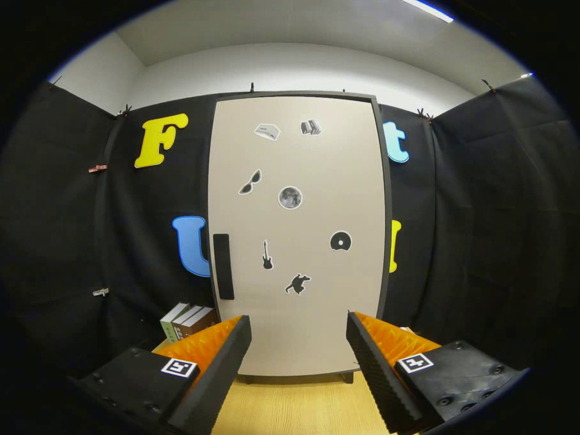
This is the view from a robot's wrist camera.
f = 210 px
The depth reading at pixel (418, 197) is 105.6 centimetres.
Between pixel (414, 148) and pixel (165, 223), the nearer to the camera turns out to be pixel (165, 223).
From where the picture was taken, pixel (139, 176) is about 80.3 centimetres away.
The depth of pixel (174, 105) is 79.3 centimetres.
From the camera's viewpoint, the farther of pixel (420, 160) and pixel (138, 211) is pixel (420, 160).
